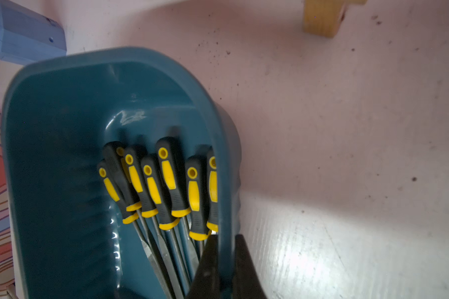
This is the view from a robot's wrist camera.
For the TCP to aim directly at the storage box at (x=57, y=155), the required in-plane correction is 157 mm to the left and 17 mm up.
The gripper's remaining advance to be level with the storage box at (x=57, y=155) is 67 mm.
